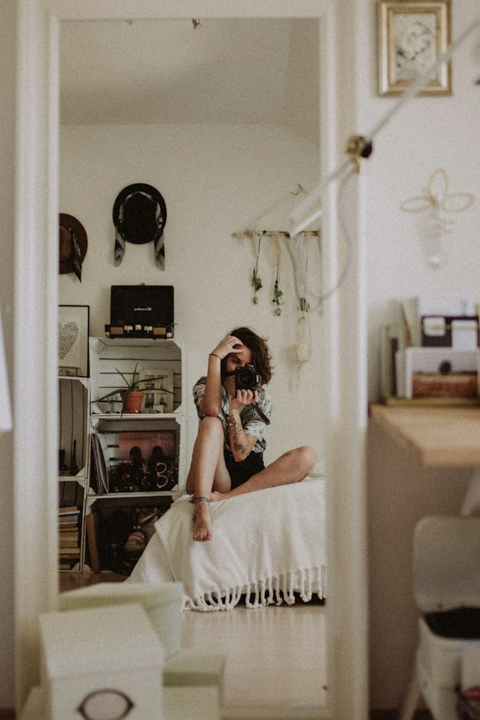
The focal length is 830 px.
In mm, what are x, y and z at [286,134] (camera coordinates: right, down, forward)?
(205, -999, 3619)

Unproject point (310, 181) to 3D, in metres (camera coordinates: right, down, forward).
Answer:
(0.33, -0.83, 3.81)

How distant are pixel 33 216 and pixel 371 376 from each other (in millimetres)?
995

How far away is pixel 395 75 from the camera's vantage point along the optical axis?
216 centimetres

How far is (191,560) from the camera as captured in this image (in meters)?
2.85

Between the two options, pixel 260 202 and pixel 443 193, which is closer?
pixel 443 193

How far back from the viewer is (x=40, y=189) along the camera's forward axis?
2.23 metres

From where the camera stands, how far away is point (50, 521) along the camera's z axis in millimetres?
2264

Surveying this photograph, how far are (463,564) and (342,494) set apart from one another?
1.16 ft

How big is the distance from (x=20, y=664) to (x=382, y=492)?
1.04 m

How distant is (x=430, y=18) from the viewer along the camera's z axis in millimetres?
2154

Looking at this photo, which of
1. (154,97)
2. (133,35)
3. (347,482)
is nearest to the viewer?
(347,482)

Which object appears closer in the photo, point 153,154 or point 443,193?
point 443,193

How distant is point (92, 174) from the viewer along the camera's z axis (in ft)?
11.2

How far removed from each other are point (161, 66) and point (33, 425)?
1.59 m

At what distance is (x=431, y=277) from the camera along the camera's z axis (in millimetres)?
2206

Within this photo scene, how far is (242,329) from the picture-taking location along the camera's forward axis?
12.5 feet

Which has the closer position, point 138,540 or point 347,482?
point 347,482

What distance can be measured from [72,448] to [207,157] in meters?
1.42

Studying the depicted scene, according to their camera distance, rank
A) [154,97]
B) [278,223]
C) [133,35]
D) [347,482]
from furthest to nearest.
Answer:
[278,223] → [154,97] → [133,35] → [347,482]

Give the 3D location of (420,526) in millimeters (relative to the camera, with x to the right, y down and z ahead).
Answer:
(453, 417, 2067)

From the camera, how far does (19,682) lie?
86.4 inches

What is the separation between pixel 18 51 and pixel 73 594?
1.43m
